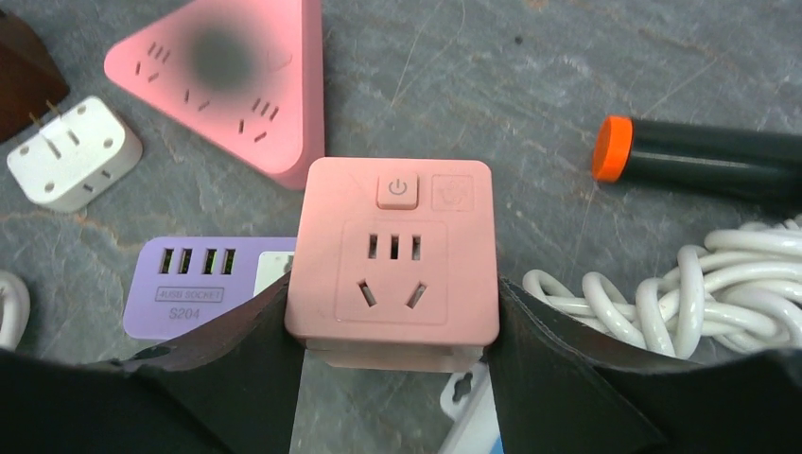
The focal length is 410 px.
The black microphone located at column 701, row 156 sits 187 millimetres from the camera.
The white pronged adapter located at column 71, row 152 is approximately 66 millimetres in width.
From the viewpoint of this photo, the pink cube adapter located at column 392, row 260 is 117 millimetres away.
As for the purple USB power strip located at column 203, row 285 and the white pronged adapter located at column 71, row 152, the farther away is the white pronged adapter.
